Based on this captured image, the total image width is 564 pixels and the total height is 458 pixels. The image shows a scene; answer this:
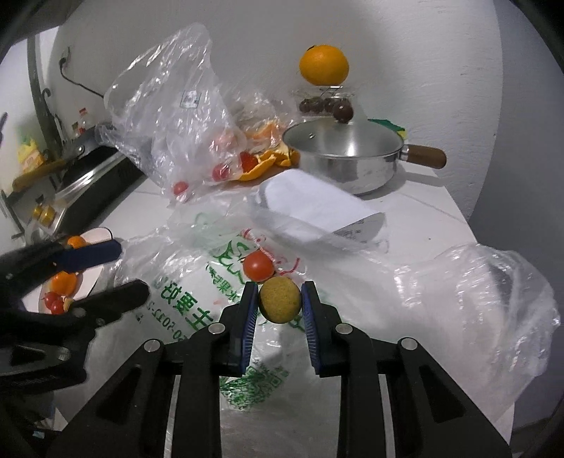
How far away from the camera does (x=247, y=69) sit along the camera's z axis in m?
0.425

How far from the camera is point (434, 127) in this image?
1.348ft

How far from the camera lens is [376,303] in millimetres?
109

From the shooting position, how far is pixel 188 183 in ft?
0.992

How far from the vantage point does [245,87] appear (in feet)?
1.505

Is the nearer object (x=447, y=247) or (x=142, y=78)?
(x=447, y=247)

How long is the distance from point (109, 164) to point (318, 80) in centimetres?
44.7

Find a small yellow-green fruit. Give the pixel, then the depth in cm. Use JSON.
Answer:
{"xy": [280, 298], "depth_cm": 10.9}

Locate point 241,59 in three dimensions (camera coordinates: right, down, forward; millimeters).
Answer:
(-93, -421, 407)

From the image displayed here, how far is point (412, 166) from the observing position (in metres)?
0.308

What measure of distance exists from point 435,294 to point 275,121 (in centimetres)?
36.3

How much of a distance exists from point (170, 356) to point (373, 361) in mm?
71

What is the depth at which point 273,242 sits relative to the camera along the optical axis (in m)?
0.171

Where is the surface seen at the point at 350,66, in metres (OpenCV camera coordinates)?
(0.165, -0.378, 0.376)

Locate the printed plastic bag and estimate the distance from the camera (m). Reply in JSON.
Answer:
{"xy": [197, 302], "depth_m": 0.182}

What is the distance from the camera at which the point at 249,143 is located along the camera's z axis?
1.093 ft

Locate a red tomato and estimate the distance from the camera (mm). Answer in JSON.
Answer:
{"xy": [259, 264], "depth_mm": 180}

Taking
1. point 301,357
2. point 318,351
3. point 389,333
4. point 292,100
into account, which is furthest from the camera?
point 292,100

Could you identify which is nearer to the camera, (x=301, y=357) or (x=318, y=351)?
(x=318, y=351)

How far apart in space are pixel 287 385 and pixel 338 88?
0.433 metres
